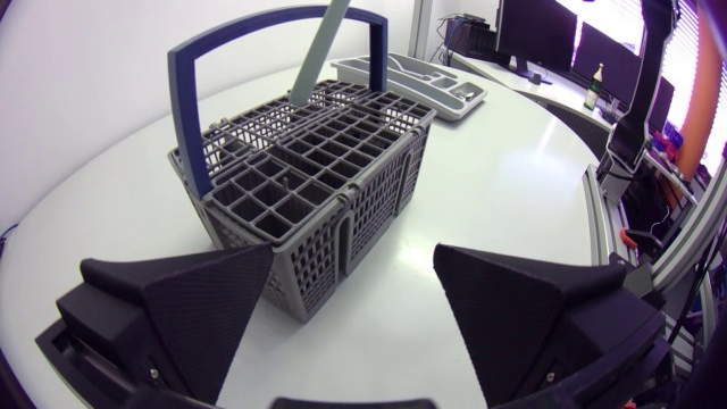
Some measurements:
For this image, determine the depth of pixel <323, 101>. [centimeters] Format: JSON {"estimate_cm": 25.3}
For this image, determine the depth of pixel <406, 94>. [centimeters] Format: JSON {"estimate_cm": 52.7}
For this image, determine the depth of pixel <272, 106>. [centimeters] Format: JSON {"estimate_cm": 24.9}
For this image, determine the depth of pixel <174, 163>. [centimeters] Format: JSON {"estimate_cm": 17.0}
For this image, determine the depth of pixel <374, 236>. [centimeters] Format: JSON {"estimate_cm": 25.1}
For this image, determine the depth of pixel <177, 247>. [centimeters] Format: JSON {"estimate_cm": 24.1}
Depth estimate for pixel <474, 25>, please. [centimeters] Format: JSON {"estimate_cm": 109.9}
